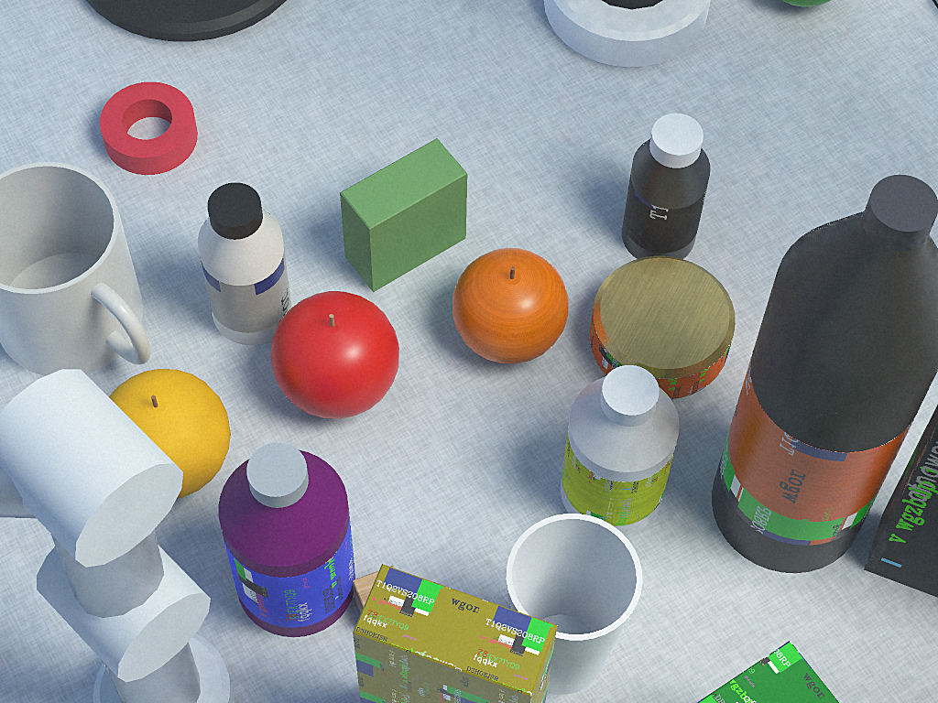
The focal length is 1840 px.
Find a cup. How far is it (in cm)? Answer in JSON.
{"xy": [575, 591], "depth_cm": 100.9}
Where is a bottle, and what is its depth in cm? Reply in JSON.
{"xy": [666, 189], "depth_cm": 108.6}
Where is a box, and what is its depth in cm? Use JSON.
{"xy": [404, 214], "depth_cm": 109.0}
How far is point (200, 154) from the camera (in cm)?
119.0
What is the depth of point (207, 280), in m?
1.077
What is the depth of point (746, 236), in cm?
116.5
